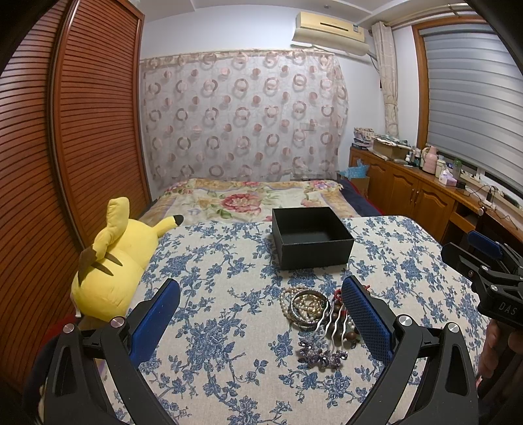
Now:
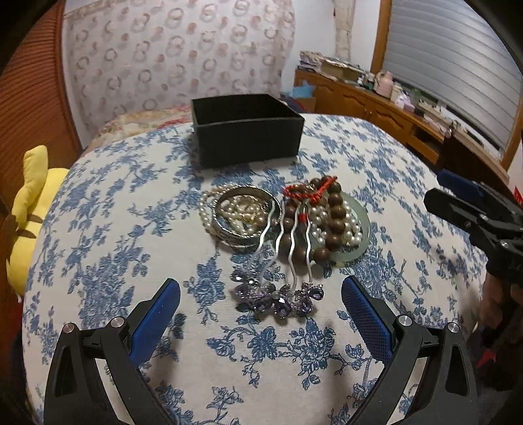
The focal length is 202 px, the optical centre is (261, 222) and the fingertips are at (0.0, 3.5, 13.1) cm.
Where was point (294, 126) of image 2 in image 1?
[347, 244]
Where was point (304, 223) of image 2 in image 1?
[344, 316]
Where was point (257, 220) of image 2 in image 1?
[316, 313]
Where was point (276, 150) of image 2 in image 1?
[332, 261]
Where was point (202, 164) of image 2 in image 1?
[281, 267]
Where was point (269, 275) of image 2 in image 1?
[319, 344]
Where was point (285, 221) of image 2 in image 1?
[333, 314]
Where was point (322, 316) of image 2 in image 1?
[345, 370]
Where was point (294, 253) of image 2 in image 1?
[335, 334]
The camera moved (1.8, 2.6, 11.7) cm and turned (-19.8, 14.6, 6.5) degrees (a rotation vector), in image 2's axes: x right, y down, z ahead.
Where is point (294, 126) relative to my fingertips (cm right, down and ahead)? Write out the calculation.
In image 1: (347, 244)
Lens distortion: too large to triangulate
Estimated depth ≈ 21.6 cm
Right of the camera ≈ 3.9 cm
Down from the camera ≈ -11.3 cm
Offset = (right, down, depth) - fingertips = (3.9, -11.3, 21.6) - (0.0, 3.5, 13.1) = (3.9, -14.8, 8.5) cm
Between the fingers? no
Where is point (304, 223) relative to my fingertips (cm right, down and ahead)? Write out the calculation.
In image 1: (344, 316)
Lens distortion: too large to triangulate
Estimated depth ≈ 15.9 cm
Right of the camera = (x - centre x) × depth / focal length = (304 - 261) × 15.9 / 202 = 3.4 cm
Down from the camera = (y - centre y) × depth / focal length = (223 - 222) × 15.9 / 202 = 0.1 cm
Offset = (right, down, depth) - fingertips = (3.4, 0.1, 15.9) - (0.0, 3.5, 13.1) = (3.4, -3.4, 2.8) cm
Between the fingers? no
